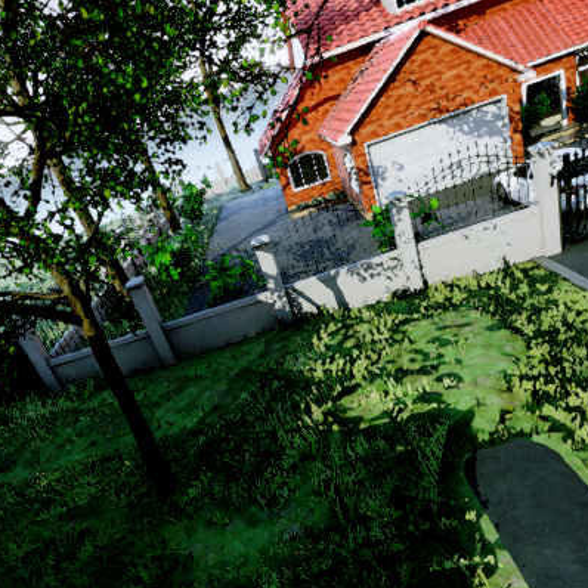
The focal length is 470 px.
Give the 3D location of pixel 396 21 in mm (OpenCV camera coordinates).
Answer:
(4288, -11485, 21894)

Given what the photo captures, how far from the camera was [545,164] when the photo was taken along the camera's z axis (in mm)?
11228

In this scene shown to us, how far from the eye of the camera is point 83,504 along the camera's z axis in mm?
7716

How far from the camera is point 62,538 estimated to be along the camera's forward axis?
23.3 ft

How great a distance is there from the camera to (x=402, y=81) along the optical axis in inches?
696

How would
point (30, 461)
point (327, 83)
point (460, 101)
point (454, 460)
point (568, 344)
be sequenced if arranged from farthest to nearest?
point (327, 83), point (460, 101), point (30, 461), point (568, 344), point (454, 460)

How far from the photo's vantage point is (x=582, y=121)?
2180 centimetres

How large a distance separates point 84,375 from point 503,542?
1074 cm

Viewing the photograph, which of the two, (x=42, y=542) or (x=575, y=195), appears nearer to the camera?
(x=42, y=542)

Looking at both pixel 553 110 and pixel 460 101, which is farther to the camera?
pixel 553 110

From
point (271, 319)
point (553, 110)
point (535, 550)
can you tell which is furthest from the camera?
point (553, 110)

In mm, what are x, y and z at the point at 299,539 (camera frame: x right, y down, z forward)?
(62, 3213, 5863)

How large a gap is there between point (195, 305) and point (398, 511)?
12068 millimetres

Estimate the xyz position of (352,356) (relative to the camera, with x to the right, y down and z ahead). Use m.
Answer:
(1.17, 1.33, 9.72)

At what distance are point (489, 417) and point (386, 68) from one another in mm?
13801

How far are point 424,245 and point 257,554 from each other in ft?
27.2

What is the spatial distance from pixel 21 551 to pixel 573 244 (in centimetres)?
1340

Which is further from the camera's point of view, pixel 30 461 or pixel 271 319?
pixel 271 319

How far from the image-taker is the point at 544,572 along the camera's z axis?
16.1ft

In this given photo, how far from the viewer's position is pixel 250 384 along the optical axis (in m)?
9.87

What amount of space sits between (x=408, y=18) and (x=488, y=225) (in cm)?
1491

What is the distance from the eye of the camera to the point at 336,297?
12.1 metres

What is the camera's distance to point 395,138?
725 inches
